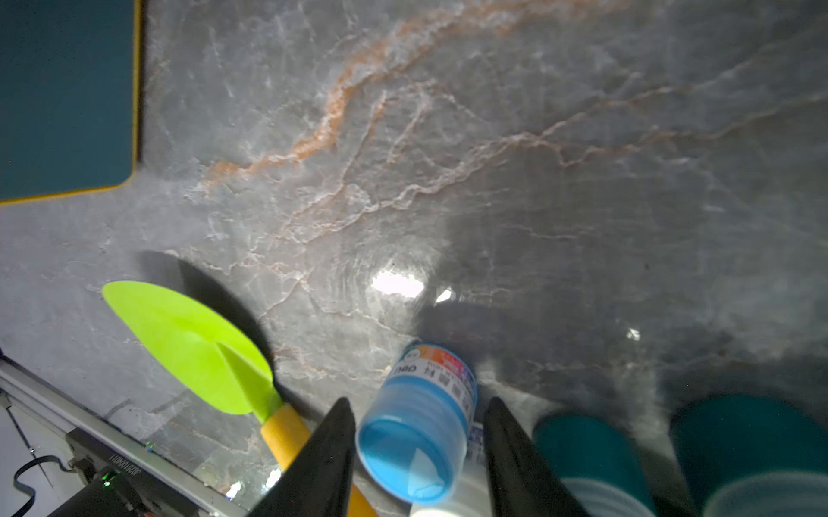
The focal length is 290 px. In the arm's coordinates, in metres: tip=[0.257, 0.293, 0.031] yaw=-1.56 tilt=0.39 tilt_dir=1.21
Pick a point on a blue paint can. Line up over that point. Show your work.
Blue paint can: pixel (417, 439)
Going straight down, the gripper lands at: (417, 417)
Offset right in the image ≈ 0.004 m
Offset up in the image ≈ 0.005 m (measured in the arm's xy plane; from this camera angle, the point appears below the landing spot)
Image right, in the arm's axes = (cos(yaw), sin(yaw)) = (cos(-1.56), sin(-1.56)) = (0.011, -1.000)
Image up, in the arm's axes = (-sin(yaw), cos(yaw)) = (1.000, 0.011)
Move = offset right × image right + offset up × image up = 0.004 × (0.011, -1.000) + 0.005 × (1.000, 0.011) = (0.005, -0.004) m
Target = tip + move = (0.257, 0.293) + (0.005, -0.004) = (0.262, 0.289) m
Length of the move = √(0.005² + (-0.004)²) = 0.006 m
Lined up to begin with (within 0.02 m)? 0.006 < 0.02, so yes
